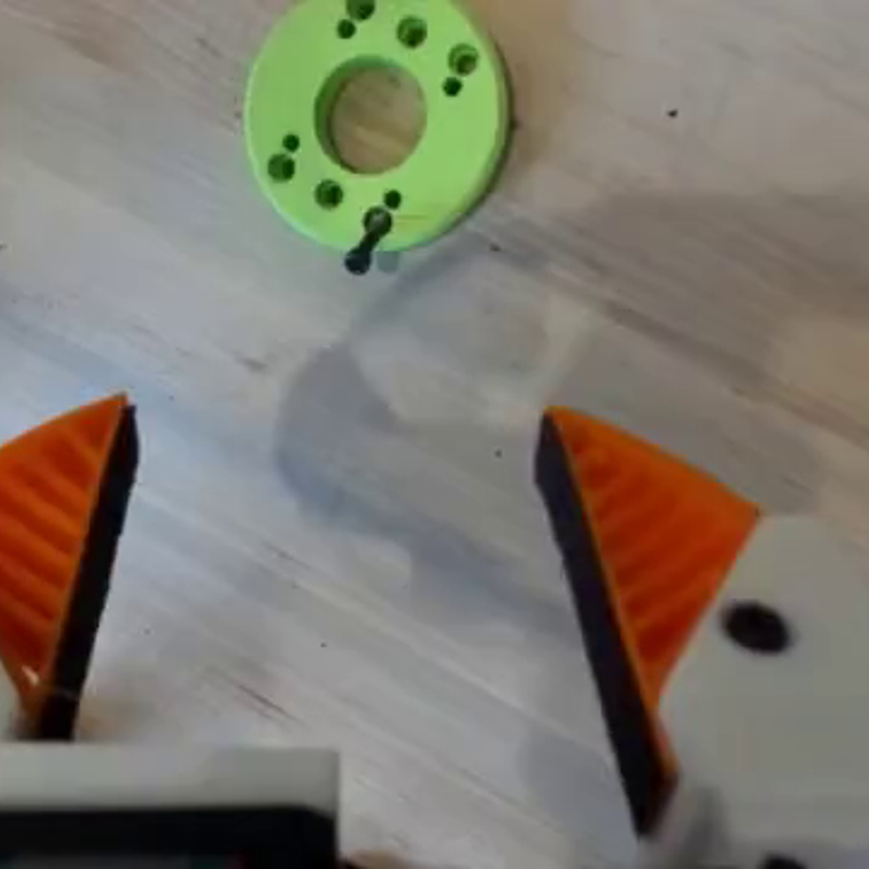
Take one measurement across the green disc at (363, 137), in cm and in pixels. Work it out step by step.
True size ~ 9.0 cm
Edge pixels: (242, 137), (510, 137)
Apparent size = 510 - 242 = 268 px
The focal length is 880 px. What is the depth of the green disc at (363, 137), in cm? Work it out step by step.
Distance = focal length * true size / apparent size = 880 * 9.0 / 268 = 29.6 cm
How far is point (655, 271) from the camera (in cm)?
29.8
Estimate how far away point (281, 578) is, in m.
0.350
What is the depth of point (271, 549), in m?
0.349
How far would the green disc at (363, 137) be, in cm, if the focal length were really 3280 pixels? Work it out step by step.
Distance = focal length * true size / apparent size = 3280 * 9.0 / 268 = 110.1 cm
